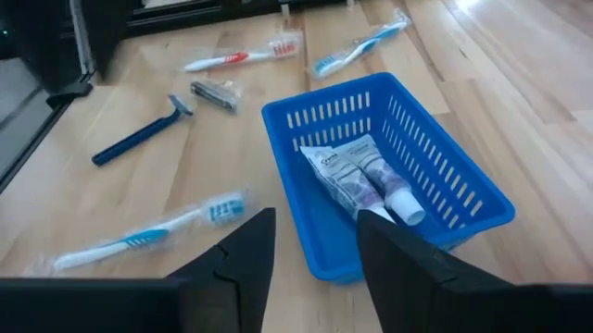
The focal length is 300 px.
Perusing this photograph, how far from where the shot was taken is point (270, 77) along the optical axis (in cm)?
37.9

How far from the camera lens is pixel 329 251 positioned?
0.214m

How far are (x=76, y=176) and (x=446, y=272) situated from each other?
35.9cm

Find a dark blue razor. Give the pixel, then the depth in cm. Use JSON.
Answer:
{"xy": [142, 138], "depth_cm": 33.0}

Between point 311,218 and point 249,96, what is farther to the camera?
point 249,96

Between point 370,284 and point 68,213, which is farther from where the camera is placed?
point 68,213

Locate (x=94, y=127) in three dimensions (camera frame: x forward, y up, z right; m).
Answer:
(0.366, 0.051, -0.246)

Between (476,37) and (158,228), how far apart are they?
16.42 inches

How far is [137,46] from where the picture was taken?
507 mm

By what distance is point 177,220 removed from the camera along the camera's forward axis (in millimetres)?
246

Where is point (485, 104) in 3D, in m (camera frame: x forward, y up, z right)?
(0.291, 0.063, 0.187)

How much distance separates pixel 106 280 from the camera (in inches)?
1.35

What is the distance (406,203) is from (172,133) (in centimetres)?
25.5

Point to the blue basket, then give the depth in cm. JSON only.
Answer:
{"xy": [463, 189], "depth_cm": 18.7}

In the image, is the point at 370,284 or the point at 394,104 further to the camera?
the point at 394,104

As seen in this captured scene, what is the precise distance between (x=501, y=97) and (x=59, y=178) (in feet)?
1.507

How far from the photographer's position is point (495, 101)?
290 mm

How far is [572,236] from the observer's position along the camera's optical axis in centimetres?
19.7

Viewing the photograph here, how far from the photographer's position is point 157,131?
33.8 centimetres

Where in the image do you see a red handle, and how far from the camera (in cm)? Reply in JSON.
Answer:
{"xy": [243, 55], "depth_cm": 40.7}
